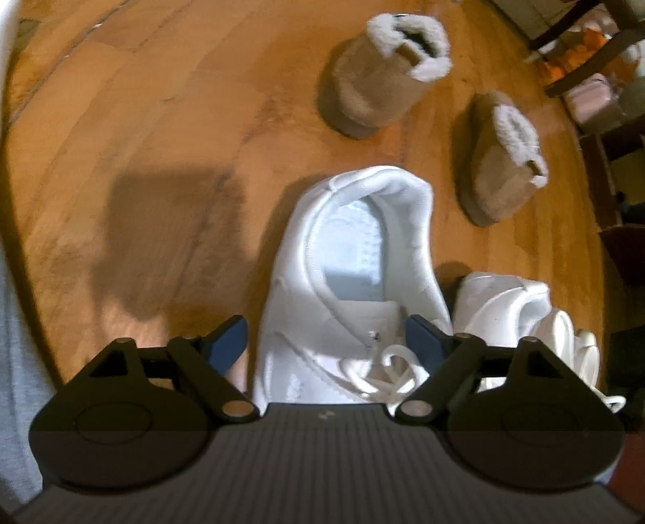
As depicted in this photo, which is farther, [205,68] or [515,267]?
[515,267]

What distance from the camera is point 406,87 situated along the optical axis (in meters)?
0.192

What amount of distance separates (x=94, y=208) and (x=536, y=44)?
131.6cm

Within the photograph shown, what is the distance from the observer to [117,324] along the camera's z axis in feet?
0.502

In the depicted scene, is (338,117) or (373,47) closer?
(373,47)

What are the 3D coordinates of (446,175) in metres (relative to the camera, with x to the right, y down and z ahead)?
(0.132, -0.091, 0.294)

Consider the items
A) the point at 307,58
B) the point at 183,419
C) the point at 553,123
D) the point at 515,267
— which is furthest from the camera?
the point at 553,123

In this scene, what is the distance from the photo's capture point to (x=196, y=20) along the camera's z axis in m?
0.198

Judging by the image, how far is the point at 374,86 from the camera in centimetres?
19.5

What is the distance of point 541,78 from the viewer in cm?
63.4

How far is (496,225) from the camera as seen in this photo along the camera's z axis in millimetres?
321

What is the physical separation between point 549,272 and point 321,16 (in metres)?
0.478

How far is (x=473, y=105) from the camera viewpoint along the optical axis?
1.156 feet

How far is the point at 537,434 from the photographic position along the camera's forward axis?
43 millimetres

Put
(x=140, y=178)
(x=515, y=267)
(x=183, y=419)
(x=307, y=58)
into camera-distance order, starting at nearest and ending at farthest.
1. (x=183, y=419)
2. (x=140, y=178)
3. (x=307, y=58)
4. (x=515, y=267)

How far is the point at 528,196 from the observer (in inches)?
10.07

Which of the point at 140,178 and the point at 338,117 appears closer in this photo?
the point at 140,178

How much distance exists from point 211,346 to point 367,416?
2.50 inches

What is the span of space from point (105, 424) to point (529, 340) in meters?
0.123

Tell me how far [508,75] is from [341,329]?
0.676 meters

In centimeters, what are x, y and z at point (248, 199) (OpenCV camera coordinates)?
(-5.1, -4.3, 20.1)

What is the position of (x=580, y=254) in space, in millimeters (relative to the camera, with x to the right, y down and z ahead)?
(546, -10, 467)

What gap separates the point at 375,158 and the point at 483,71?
383 mm
